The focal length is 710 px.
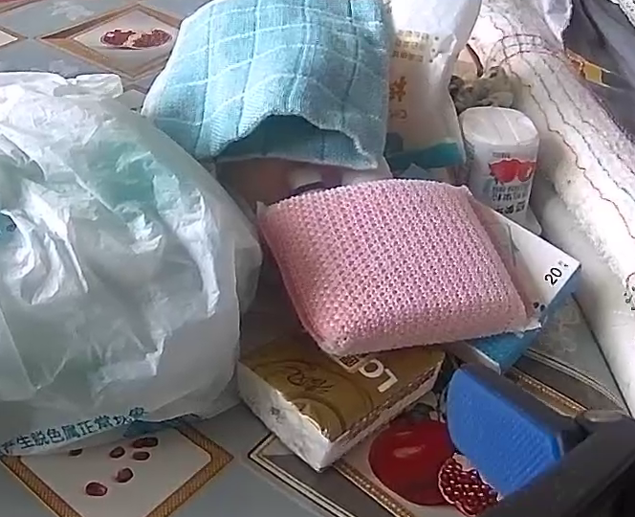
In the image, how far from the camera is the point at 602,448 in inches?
3.37

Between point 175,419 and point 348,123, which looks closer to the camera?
point 175,419

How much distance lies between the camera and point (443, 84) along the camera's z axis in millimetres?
426

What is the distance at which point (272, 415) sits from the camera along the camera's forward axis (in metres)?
0.29

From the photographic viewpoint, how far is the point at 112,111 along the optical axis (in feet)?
0.98

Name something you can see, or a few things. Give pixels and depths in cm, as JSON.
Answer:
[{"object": "tied white FamilyMart plastic bag", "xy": [16, 251], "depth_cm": 25.3}, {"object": "blue checked towel", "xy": [275, 69], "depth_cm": 36.2}, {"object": "fruit-print cover", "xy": [112, 481], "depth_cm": 27.4}, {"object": "rolled quilt", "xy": [629, 193], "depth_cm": 37.4}, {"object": "small white jar", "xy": [495, 165], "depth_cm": 40.8}, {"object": "tissue pack", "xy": [333, 394], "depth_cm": 28.6}]

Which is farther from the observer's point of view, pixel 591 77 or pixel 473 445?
pixel 591 77

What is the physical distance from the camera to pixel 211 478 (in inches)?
11.03

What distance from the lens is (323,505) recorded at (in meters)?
0.28

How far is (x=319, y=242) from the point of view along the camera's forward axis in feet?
1.02

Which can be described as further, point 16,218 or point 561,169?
point 561,169

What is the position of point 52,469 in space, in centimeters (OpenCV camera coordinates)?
(-10.7, 8.9, 27.3)

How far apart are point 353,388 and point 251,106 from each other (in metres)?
0.15

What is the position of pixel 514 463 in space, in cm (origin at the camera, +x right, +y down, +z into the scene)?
(3.2, 3.3, 10.9)

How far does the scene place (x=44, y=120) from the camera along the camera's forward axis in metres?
0.28

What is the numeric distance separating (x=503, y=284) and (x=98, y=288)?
0.17 metres

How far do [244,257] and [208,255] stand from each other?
2.1 cm

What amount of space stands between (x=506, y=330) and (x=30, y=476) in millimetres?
214
